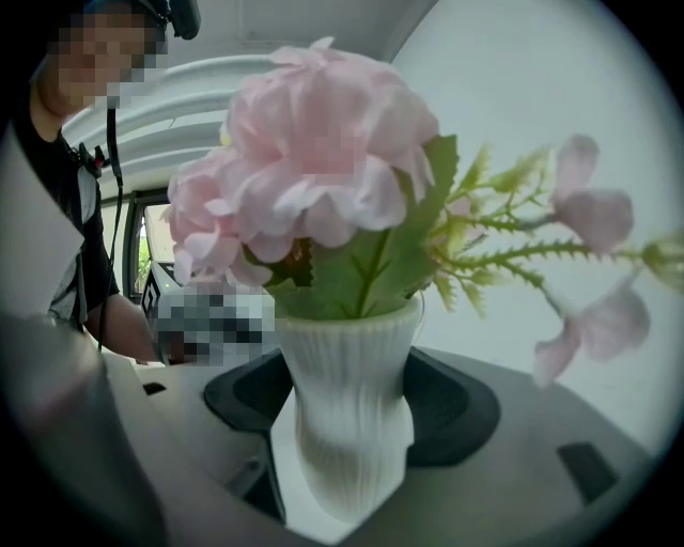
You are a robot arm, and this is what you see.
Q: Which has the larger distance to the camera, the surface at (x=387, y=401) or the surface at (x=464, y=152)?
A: The surface at (x=464, y=152)
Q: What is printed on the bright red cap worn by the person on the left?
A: No bright red cap is visible.
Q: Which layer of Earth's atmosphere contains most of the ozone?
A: The stratosphere
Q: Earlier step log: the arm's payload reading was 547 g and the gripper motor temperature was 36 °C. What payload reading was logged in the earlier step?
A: 547 g
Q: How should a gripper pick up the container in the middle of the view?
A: Grip it gently around its body and keep it upright so nothing falls out.
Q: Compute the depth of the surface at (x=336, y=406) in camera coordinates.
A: 6.5 cm
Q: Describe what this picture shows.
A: A wide-angle camera view shows pale pink flowers in a white ribbed vase between dark gripper pads, with a person in the background at the left.
